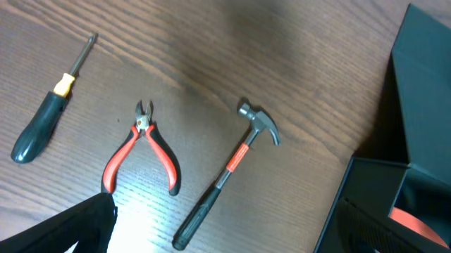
Give the horizontal offset in the image from the fingertips to the hammer. 1.7 inches to the right
Along the approach axis only, how far from the fingertips to the hammer? ~7.0 inches
how far till the fingertips are even with the dark-handled screwdriver at pixel (33, 139) ~4.9 inches
Is the dark-handled screwdriver at pixel (33, 139) left or right of the robot hand? left
